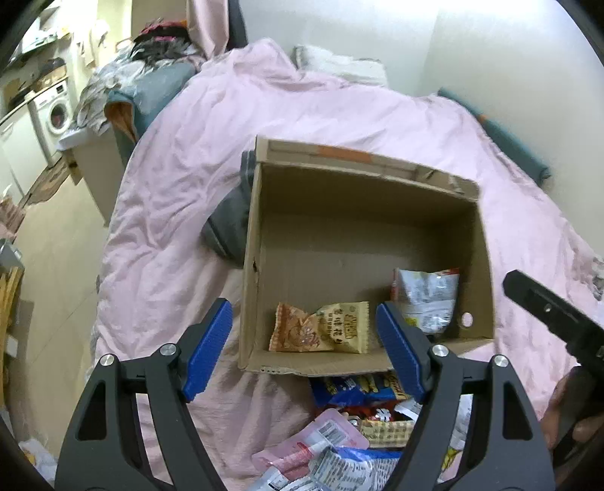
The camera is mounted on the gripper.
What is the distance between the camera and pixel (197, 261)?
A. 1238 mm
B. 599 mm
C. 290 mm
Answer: C. 290 mm
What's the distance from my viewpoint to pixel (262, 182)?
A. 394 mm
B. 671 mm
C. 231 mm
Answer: C. 231 mm
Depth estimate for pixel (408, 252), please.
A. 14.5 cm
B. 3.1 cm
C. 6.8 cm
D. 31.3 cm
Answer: D. 31.3 cm
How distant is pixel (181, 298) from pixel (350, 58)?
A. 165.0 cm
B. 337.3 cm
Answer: A. 165.0 cm
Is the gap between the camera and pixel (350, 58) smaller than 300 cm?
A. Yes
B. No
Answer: A. Yes
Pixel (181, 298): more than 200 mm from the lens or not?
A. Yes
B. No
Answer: A. Yes
